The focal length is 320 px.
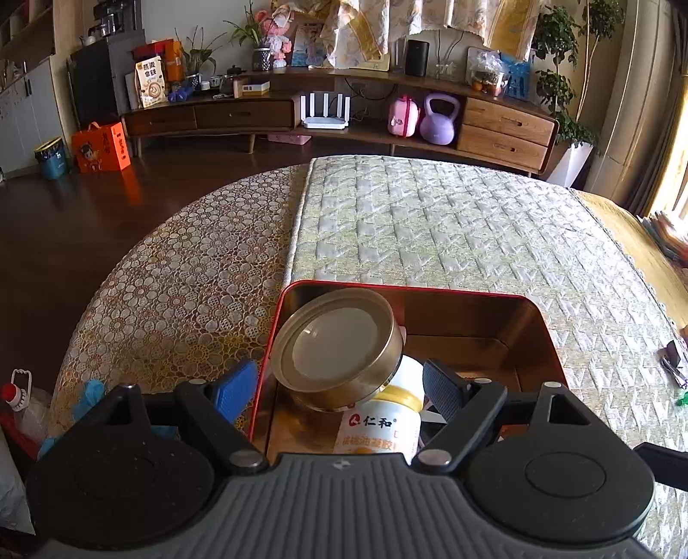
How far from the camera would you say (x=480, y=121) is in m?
1.306

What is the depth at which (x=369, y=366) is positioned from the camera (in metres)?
0.150

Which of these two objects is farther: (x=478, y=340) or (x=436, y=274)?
(x=436, y=274)

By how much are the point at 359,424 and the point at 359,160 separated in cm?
40.3

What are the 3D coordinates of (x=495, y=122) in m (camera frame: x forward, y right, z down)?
(1.290, 0.752, -0.799)

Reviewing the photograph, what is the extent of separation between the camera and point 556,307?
0.934ft

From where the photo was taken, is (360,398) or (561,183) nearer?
(360,398)

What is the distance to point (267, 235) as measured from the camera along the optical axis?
0.349 m

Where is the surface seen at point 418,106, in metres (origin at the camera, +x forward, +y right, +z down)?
(1.401, 0.391, -0.900)

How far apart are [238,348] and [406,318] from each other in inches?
5.20

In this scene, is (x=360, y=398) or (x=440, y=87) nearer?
(x=360, y=398)

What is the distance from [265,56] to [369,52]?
1.764ft

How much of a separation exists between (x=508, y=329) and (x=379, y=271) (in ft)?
0.437

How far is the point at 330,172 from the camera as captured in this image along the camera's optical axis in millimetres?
430

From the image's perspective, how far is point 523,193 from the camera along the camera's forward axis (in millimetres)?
463

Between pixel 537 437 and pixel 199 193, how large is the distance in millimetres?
1519

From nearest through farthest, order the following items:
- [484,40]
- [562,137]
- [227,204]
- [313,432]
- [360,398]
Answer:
1. [360,398]
2. [313,432]
3. [227,204]
4. [484,40]
5. [562,137]

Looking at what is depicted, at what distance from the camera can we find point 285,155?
5.273 ft

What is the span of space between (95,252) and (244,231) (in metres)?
1.150

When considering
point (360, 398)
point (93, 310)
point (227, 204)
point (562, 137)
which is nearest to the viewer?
point (360, 398)

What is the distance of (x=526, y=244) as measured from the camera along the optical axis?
0.359 metres

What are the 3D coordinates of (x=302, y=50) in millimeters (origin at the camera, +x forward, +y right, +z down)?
(1420, -209, -1302)

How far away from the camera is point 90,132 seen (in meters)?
1.394
